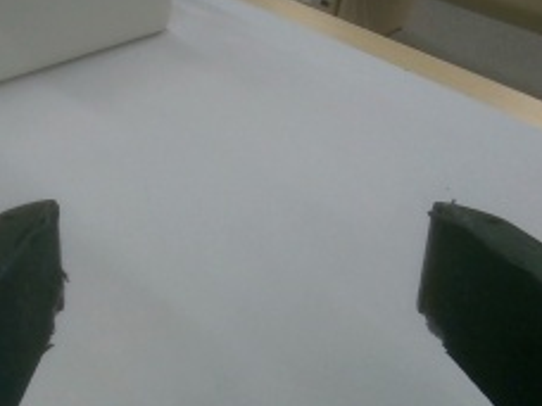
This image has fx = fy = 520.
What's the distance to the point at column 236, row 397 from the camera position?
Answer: 20.9 centimetres
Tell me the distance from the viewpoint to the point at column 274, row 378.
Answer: 21.8 centimetres
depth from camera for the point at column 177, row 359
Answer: 21.6 centimetres
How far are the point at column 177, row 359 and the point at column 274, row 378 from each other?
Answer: 4.1 centimetres
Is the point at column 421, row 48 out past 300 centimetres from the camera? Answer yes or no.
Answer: no
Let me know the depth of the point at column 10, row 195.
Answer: 26.8 centimetres
